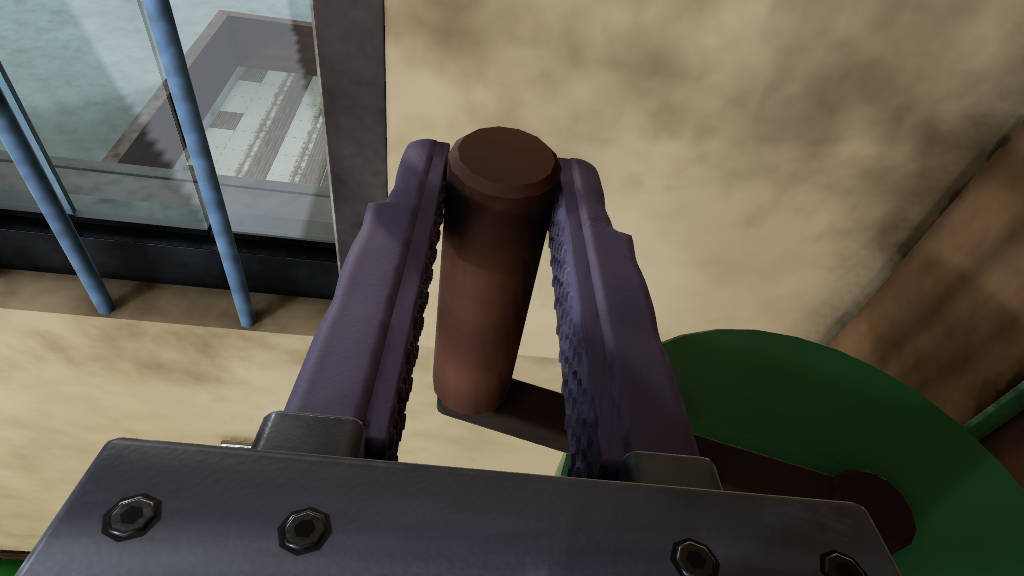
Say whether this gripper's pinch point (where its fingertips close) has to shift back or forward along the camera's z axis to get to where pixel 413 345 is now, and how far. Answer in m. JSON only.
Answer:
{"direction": "back", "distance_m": 0.066}

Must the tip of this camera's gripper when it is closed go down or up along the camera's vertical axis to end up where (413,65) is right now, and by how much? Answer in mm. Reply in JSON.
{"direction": "up", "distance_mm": 130}

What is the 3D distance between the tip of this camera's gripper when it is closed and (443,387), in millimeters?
73

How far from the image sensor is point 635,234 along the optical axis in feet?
1.83

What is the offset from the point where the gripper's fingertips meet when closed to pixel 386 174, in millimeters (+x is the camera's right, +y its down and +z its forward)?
(-102, -66, 347)

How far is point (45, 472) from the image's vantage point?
3.061 ft

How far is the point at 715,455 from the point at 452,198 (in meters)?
0.13

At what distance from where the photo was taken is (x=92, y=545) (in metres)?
0.05

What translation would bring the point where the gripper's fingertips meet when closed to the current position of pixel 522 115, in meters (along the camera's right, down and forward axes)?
(0.011, -0.103, 0.303)

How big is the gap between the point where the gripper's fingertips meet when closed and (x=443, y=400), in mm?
79

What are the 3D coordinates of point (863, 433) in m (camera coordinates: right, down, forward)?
(0.148, 0.061, 0.258)

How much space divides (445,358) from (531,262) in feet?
0.16

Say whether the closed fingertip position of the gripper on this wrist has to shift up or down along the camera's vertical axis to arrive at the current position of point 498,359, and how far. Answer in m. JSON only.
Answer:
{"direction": "down", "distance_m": 0.051}

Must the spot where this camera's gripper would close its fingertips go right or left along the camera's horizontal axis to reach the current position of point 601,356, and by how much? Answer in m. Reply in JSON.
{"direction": "right", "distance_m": 0.018}

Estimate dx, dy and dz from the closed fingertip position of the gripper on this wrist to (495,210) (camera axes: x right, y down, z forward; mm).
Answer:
(0, 12, -28)

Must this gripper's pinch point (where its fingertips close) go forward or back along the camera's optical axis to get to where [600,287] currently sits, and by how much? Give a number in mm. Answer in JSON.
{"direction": "back", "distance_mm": 53}

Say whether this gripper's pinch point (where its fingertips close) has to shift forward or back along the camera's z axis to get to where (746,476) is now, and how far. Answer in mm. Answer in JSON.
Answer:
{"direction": "forward", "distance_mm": 38}

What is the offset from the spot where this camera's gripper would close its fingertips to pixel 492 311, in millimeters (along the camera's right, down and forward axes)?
(-2, 36, -2)

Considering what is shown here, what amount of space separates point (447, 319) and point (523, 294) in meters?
0.02

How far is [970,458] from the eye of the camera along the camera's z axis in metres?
0.26
